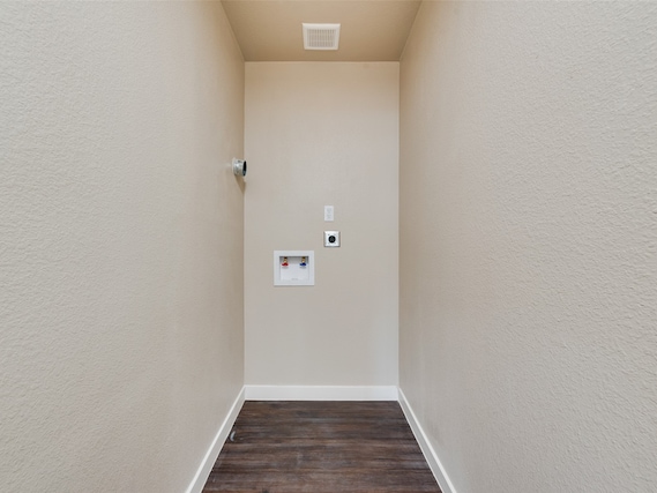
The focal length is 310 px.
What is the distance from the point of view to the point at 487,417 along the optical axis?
1.02 meters

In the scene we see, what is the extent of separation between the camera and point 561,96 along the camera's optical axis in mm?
702

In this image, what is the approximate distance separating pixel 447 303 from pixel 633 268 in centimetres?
84

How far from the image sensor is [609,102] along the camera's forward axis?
0.59 metres

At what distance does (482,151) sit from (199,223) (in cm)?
120

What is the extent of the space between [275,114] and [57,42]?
5.47ft

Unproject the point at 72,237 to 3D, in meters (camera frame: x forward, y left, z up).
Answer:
(0.69, 0.59, 0.02)

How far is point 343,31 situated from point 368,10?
0.22 metres

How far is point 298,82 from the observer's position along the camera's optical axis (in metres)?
2.22

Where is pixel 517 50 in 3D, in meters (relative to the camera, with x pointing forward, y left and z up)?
(0.86, -0.52, 0.54)

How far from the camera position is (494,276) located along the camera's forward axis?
0.98 metres

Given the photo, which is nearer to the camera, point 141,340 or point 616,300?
point 616,300

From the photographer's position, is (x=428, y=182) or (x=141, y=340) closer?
(x=141, y=340)

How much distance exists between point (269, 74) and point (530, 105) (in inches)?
75.6

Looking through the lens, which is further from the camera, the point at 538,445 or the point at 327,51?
the point at 327,51

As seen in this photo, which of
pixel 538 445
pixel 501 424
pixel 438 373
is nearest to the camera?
pixel 538 445

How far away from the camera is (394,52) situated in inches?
83.3

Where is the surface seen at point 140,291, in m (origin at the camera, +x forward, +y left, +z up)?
(0.95, 0.59, -0.14)

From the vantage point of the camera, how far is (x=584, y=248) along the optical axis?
25.3 inches

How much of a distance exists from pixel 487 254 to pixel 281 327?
160cm

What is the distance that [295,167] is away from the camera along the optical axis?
222cm

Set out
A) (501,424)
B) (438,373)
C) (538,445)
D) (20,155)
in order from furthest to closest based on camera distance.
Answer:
1. (438,373)
2. (501,424)
3. (538,445)
4. (20,155)

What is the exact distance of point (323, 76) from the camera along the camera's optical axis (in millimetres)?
2228
